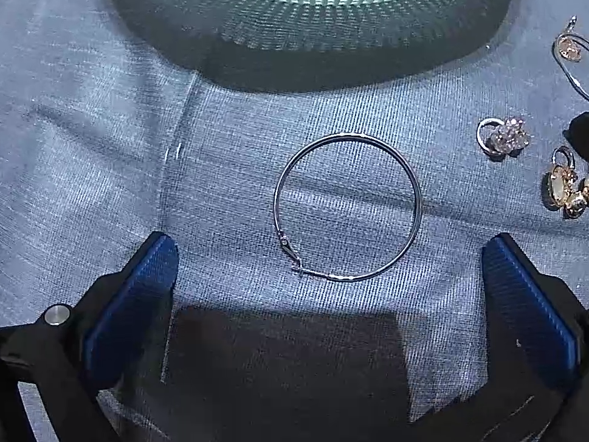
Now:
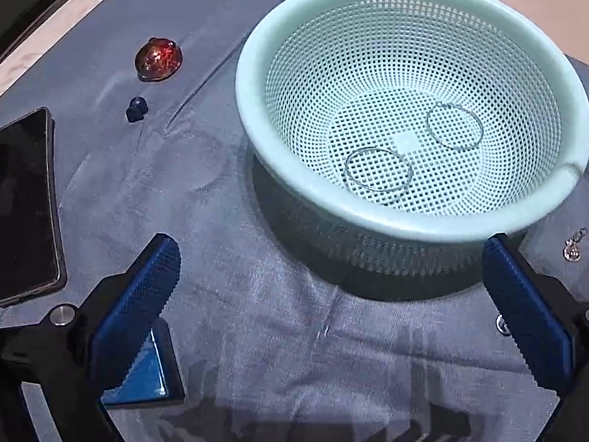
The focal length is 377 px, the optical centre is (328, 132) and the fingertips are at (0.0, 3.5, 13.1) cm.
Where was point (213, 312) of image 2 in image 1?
[28, 134]
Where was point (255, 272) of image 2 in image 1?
[87, 67]
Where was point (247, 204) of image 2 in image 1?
out of view
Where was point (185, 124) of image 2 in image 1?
out of view
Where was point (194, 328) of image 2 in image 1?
[6, 162]
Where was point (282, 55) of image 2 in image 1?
out of view
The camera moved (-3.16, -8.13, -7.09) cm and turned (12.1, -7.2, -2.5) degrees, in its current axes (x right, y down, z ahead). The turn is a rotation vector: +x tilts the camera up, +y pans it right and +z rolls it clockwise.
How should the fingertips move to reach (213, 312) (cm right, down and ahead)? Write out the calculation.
Same point in image 1: (28, 134)
Lens distortion: too large to triangulate
Estimated depth ~ 18.6 cm
Right of the camera ~ -6.4 cm
Down from the camera ~ 10.1 cm
Offset = (right, down, depth) - fingertips = (-6.4, 10.1, 18.6) - (0.0, 3.5, 13.1) = (-6.4, 6.6, 5.5) cm
Is that point where the fingertips would close? no
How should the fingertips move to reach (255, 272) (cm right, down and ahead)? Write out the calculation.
Same point in image 1: (87, 67)
Lens distortion: too large to triangulate
Estimated depth ~ 20.1 cm
Right of the camera ~ -4.1 cm
Down from the camera ~ 8.0 cm
Offset = (right, down, depth) - fingertips = (-4.1, 8.0, 20.1) - (0.0, 3.5, 13.1) = (-4.1, 4.5, 7.0) cm
Is that point where the fingertips would close? no
